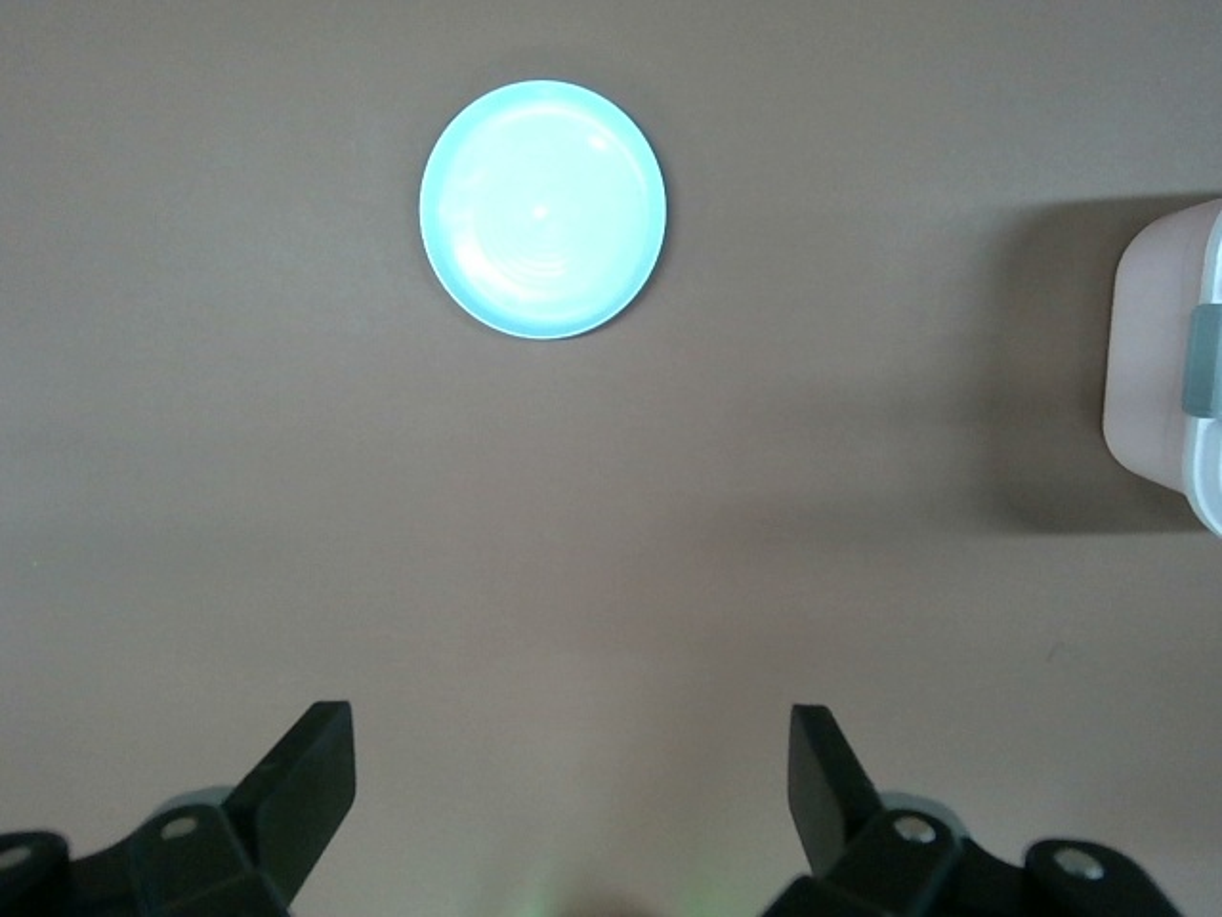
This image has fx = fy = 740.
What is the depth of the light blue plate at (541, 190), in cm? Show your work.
Actual size ≈ 18.5 cm
Edge pixels: (543, 81), (543, 337)
Size in pixels = 337 - 81 = 256 px
Depth = focal length × actual size / size in pixels = 740 × 18.5 / 256 = 53.5 cm
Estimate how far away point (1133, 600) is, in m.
0.601
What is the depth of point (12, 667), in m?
0.665
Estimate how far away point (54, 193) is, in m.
0.584
